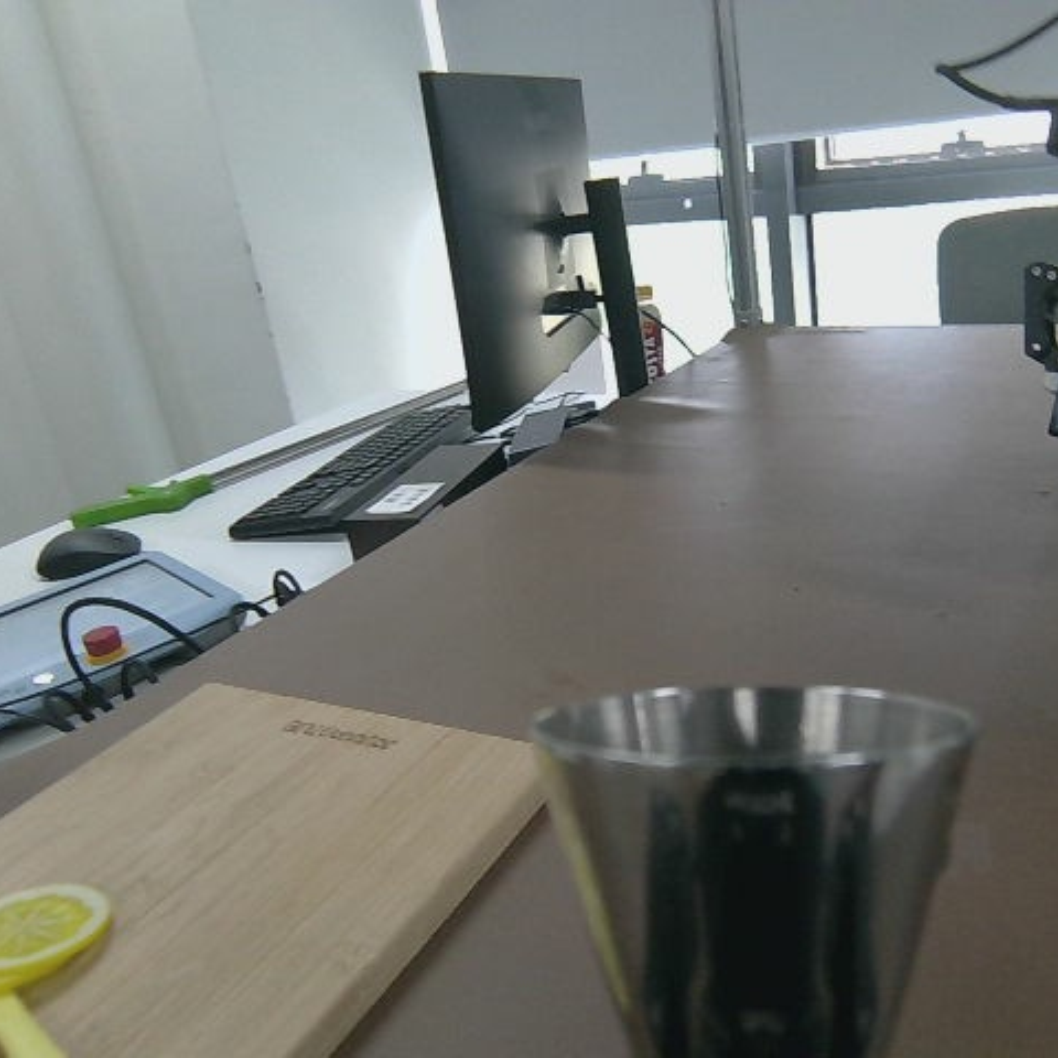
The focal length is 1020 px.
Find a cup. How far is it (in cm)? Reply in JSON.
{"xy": [752, 832], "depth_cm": 14.5}
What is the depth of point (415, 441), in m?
1.343
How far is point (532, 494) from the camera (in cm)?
88.6
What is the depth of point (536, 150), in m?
1.116
